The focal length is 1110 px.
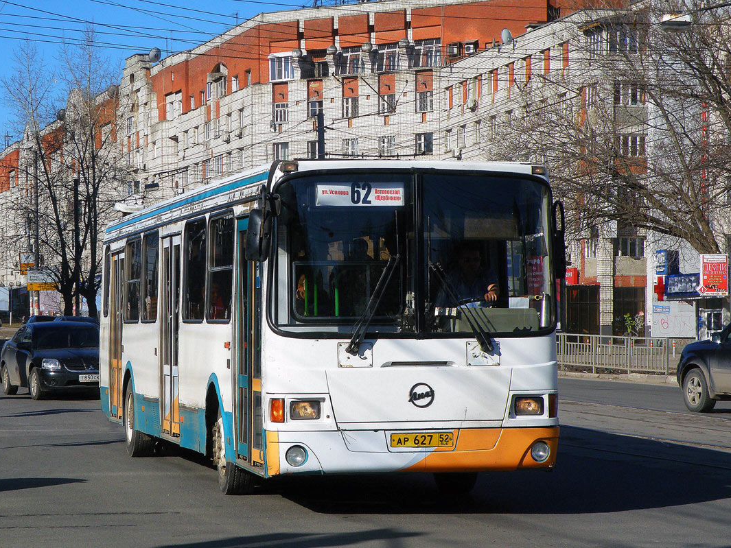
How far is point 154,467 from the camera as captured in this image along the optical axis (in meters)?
11.8

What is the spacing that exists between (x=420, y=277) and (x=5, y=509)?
3842 mm

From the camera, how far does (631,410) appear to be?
18819 mm

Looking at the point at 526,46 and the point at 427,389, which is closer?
the point at 427,389

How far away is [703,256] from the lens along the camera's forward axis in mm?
27426

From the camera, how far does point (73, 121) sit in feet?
179

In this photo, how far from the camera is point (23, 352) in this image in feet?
74.7

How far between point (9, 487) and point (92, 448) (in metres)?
3.46

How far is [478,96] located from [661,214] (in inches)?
1039

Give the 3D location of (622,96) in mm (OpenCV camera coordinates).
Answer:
(7493, -5175, 32184)

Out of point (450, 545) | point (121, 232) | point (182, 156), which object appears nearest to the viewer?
point (450, 545)

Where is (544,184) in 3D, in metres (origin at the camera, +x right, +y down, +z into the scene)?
(1.41, -0.71, 8.69)

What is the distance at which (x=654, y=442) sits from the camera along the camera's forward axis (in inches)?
543

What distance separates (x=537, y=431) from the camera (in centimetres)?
822

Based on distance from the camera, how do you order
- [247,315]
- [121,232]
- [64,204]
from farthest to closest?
[64,204] → [121,232] → [247,315]

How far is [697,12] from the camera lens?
93.1 feet

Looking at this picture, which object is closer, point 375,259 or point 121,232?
point 375,259

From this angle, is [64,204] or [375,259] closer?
[375,259]

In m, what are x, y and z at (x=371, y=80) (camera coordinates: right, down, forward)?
(0.37, -11.64, 66.62)

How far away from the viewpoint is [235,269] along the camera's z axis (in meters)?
9.19

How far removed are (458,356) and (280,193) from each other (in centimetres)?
179

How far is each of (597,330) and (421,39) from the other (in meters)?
21.6

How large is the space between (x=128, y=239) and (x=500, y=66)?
43592 mm
